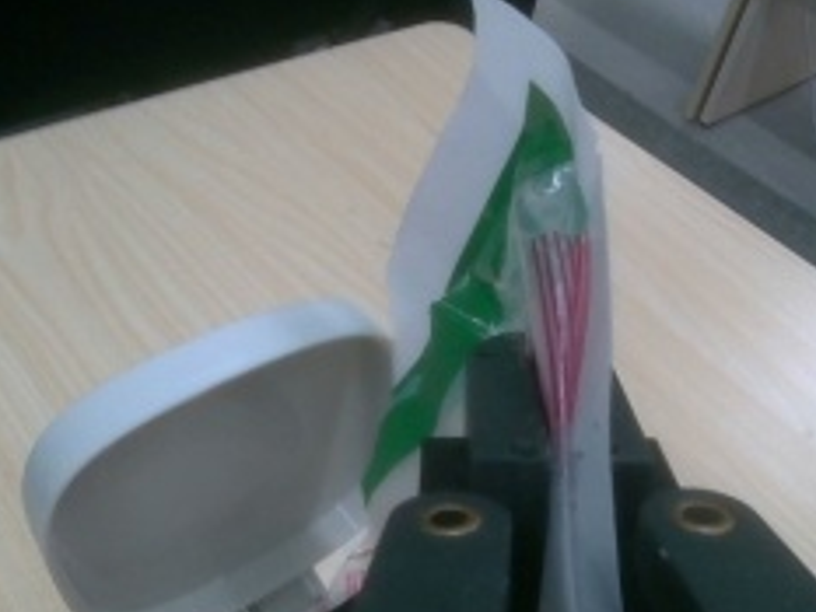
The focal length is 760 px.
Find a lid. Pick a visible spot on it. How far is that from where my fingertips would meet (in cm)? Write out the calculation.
Where the fingertips would meet: at (517, 387), depth ≈ 11.2 cm
Lid: at (194, 473), depth ≈ 13.7 cm
Forward = object depth - fingertip depth = 13.7 - 11.2 = 2.5 cm
Right of the fingertips ≈ -5.6 cm
Down from the fingertips ≈ 1.7 cm
Distance = sqrt(forward^2 + right^2 + down^2) = sqrt(2.5^2 + (-5.6)^2 + 1.7^2) = 6.4 cm
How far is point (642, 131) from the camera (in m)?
1.826
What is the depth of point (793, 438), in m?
0.366
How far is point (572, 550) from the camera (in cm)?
7.7
